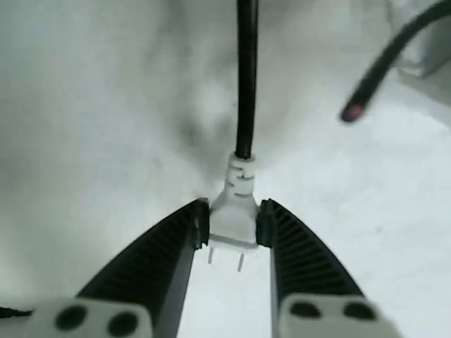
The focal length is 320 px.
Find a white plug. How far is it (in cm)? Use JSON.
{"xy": [234, 211], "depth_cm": 12.1}
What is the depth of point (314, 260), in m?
0.095
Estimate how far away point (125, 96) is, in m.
0.124
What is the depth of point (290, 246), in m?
0.102
